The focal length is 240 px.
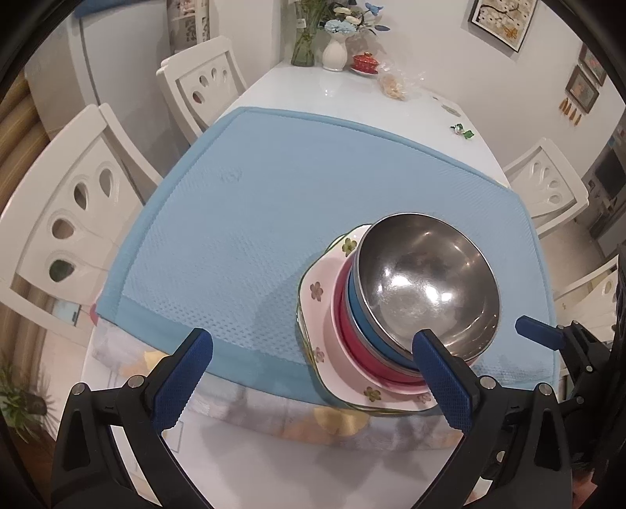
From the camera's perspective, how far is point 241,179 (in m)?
0.330

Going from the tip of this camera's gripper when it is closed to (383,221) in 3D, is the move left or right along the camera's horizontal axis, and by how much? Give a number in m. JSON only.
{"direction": "right", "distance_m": 0.052}

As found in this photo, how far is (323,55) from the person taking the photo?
24.67 inches

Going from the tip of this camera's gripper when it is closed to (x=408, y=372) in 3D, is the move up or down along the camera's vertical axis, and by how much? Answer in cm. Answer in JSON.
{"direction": "down", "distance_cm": 3.7}

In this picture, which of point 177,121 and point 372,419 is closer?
point 372,419

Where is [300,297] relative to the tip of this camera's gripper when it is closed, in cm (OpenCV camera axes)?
(-0.8, -0.4, 7.6)

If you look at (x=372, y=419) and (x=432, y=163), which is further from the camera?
(x=432, y=163)

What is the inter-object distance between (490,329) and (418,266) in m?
0.075

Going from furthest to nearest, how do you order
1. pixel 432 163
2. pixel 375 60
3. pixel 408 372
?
pixel 375 60 → pixel 432 163 → pixel 408 372

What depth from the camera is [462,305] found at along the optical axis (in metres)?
0.158

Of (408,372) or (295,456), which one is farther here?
(295,456)

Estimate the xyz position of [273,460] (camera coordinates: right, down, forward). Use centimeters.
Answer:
(-3.6, 19.3, 17.2)

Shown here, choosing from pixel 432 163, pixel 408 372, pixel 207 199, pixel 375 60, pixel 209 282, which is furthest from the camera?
pixel 375 60

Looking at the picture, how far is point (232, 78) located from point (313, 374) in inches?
31.18

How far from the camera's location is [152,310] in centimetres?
22.7

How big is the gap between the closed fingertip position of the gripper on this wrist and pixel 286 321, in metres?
0.116

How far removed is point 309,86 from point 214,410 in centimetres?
75.3

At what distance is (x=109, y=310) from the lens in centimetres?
21.6

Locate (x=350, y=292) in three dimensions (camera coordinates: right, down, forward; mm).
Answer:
(25, 19, 146)

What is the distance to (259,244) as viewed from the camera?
0.281 meters

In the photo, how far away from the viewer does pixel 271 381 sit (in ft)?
0.685

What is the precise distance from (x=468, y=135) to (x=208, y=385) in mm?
829

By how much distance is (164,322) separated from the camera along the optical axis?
0.729ft

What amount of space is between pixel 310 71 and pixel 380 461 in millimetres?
994

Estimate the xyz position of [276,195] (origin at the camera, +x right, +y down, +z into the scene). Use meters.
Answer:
(-0.047, -0.090, 0.320)

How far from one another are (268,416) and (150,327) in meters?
0.160

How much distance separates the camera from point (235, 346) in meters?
0.221
